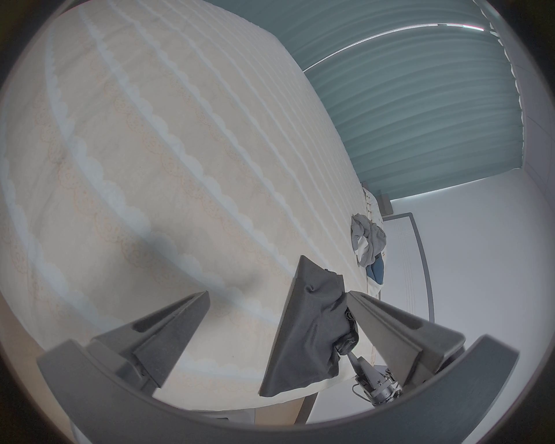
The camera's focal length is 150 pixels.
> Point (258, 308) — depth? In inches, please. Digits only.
6.5
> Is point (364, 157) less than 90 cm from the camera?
No
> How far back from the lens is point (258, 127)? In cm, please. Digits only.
22.8
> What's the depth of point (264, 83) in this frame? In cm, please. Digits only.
27.8
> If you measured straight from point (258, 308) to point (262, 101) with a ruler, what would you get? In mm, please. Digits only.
356
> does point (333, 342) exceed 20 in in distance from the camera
No
